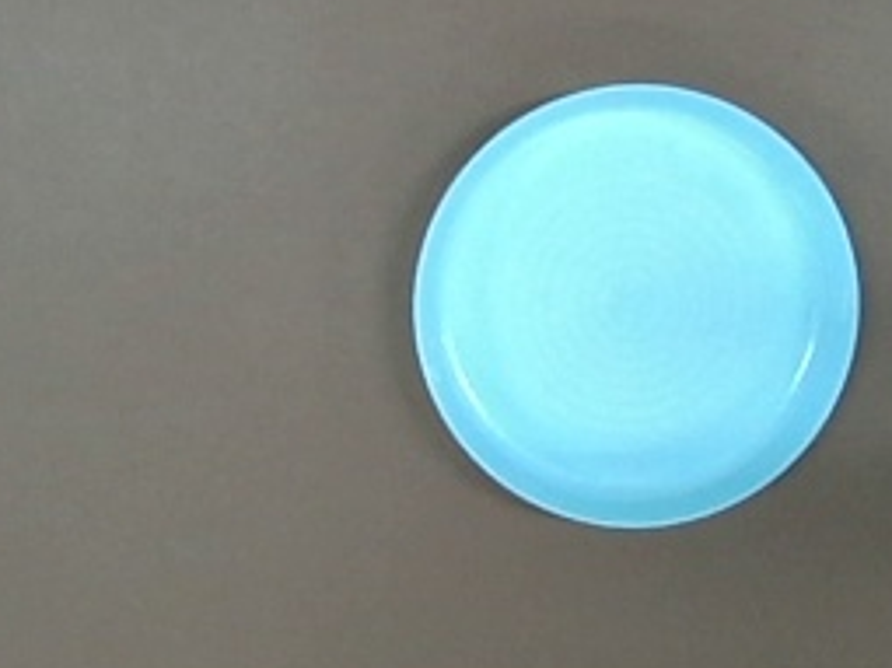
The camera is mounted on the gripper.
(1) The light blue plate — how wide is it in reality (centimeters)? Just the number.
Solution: 18.7
